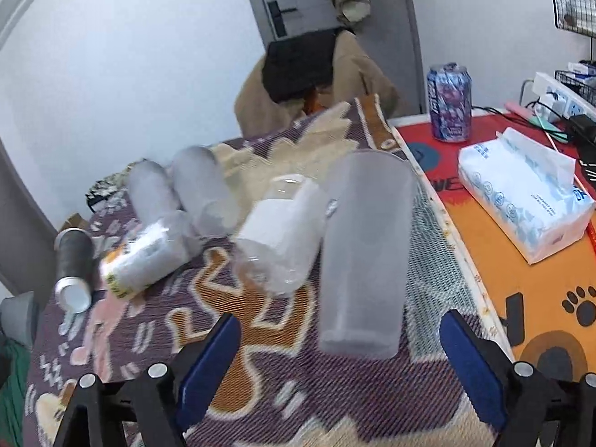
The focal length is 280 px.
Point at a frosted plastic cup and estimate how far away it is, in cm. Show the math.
Location: (370, 185)
Endpoints: (322, 249), (408, 258)
Size in the image = √((408 - 322)² + (258 - 249)²) = 86 px
Actual size ≈ 6.3 cm
Distance = focal length × actual size / size in the image = 280 × 6.3 / 86 = 20.5 cm
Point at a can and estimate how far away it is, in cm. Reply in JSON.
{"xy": [448, 82], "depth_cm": 31.4}
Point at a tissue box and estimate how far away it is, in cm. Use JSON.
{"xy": [522, 181], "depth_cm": 21.3}
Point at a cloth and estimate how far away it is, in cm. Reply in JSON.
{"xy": [353, 9], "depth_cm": 109.7}
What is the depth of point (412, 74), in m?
1.509
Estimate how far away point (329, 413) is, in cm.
16.6
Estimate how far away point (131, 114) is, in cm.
134.7
